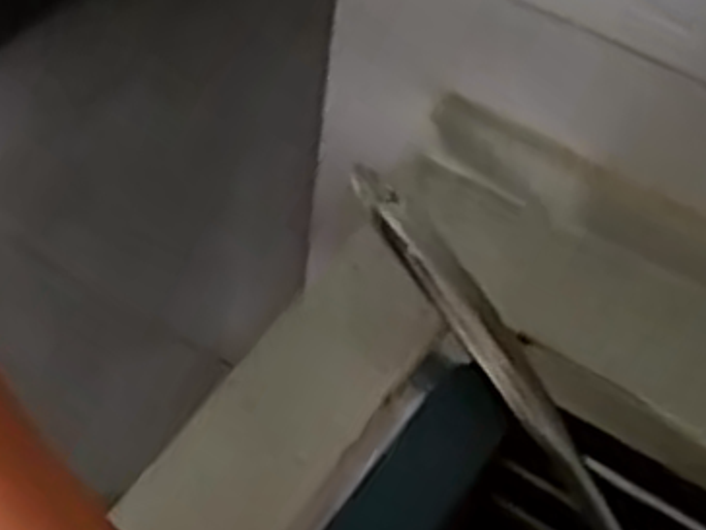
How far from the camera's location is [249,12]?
1773 mm

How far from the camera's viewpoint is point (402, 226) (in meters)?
0.619

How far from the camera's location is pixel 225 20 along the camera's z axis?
5.772 ft

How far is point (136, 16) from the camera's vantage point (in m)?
1.730

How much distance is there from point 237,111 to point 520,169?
1.085 meters

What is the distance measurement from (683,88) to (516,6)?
0.272 ft

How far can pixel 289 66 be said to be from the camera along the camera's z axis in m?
1.757

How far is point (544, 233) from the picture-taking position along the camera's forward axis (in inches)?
27.15

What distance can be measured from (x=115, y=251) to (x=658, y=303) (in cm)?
100.3

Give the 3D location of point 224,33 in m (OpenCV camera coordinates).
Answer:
(-0.165, -0.294, 1.756)

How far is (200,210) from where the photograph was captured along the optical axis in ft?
5.394

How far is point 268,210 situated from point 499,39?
1.044 meters

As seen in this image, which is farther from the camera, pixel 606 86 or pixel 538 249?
pixel 538 249

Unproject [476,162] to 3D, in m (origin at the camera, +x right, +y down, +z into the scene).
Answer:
(0.061, -0.051, 0.691)

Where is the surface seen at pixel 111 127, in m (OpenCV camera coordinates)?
(-0.297, -0.169, 1.678)

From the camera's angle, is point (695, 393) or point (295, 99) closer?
point (695, 393)

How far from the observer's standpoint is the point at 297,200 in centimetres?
168.3

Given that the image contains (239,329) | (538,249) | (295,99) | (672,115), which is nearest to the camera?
(672,115)

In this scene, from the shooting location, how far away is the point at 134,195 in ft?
5.344

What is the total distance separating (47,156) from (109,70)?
15.4 cm

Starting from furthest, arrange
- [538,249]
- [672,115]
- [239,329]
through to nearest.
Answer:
[239,329], [538,249], [672,115]

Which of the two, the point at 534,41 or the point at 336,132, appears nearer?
the point at 534,41

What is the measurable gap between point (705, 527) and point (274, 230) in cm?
109.8
